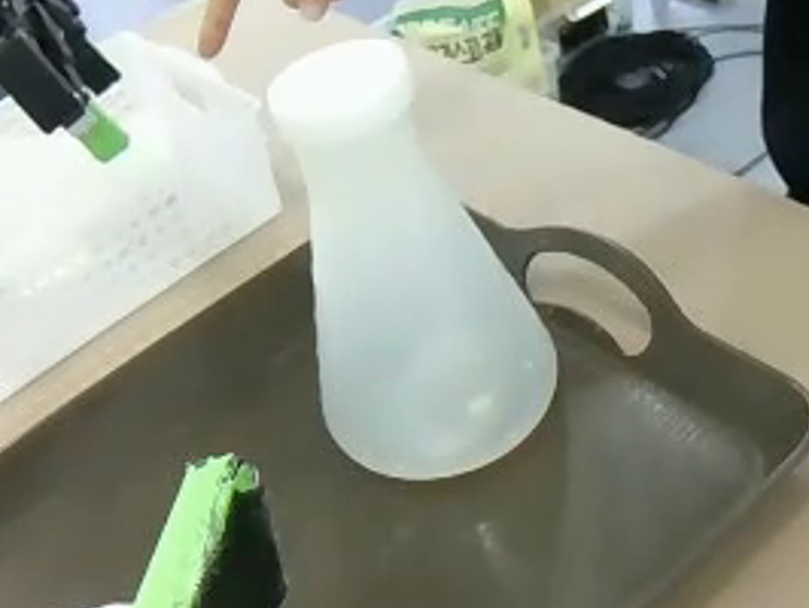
Operator: What's the minimum gripper opening that fits around the round white cap? A rough figure will do.
Robot: 50 mm
Operator: distance from camera to the tray @ x=445, y=603? A rough figure will do.
Robot: 397 mm
Operator: If I'm looking through this camera, how far away is the round white cap? A rough figure will do.
Robot: 366 mm
